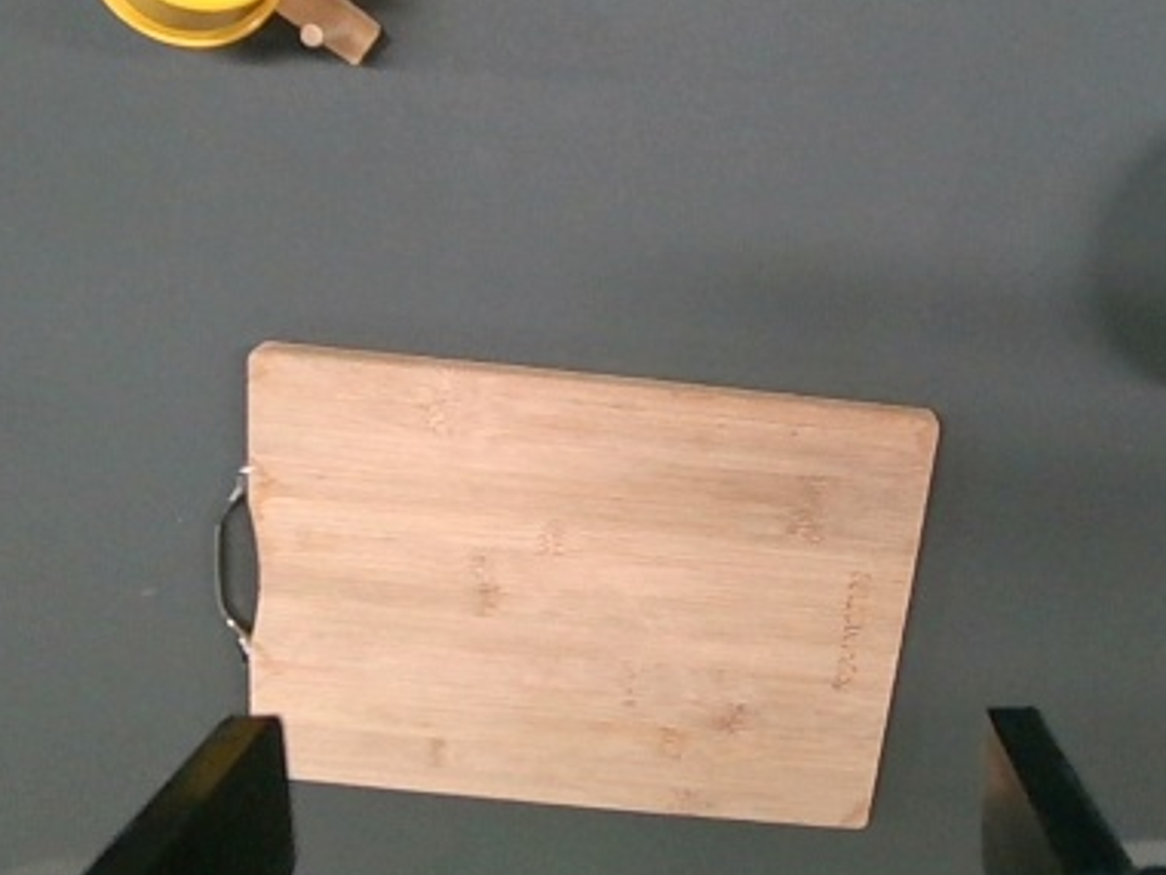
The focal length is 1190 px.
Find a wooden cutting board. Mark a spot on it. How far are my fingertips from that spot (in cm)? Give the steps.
Where the fingertips would meet: pixel (640, 788), depth ≈ 16.4 cm
Wooden cutting board: pixel (572, 587), depth ≈ 59.5 cm
Ahead = object depth − fingertip depth = 59.5 − 16.4 = 43.1 cm
Right of the fingertips ≈ -6.1 cm
Down from the fingertips ≈ 6.2 cm
Straight-line distance = √(ahead² + right² + down²) = √(43.1² + (-6.1)² + 6.2²) = 44.0 cm
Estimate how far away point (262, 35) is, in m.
0.53
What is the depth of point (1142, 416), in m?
0.59
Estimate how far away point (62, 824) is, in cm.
64.6
